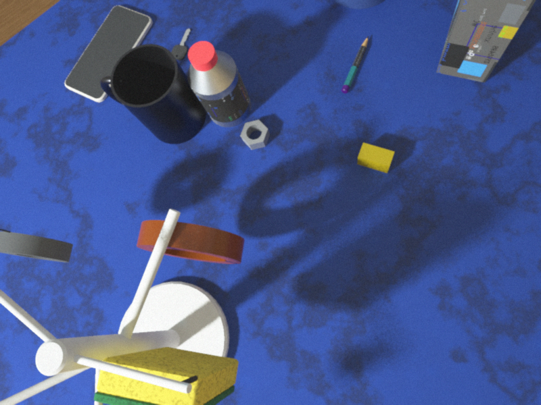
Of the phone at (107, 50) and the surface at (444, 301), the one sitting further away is the phone at (107, 50).
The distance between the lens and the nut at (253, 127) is 55.1 centimeters.
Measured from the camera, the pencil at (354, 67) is 55.1 centimeters away.
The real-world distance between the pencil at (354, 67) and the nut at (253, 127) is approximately 15.6 centimeters.
